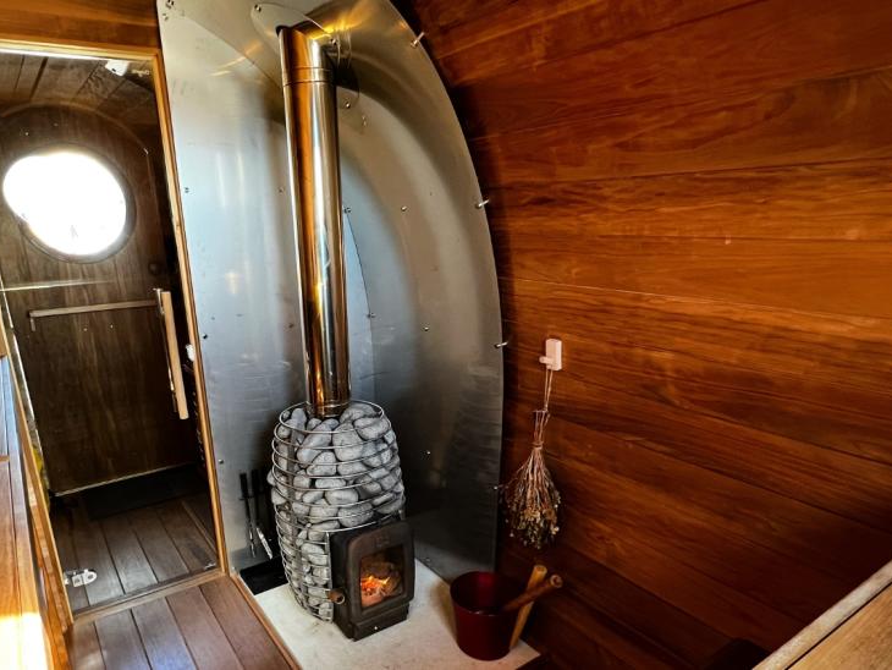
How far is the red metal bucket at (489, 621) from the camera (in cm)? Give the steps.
Edge pixels: (484, 570), (484, 661)
Real span ≈ 30.0 cm
Span in the image = 661 - 570 = 91 px
Focal length ≈ 560 px
Depth = focal length · real span / span in the image = 560 · 30.0 / 91 = 184.6 cm
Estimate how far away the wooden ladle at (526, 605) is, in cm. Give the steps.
Edge pixels: (561, 576), (508, 645)
Real span ≈ 27.2 cm
Span in the image = √((561 - 508)² + (645 - 576)²) = 87 px
Depth = focal length · real span / span in the image = 560 · 27.2 / 87 = 175.1 cm
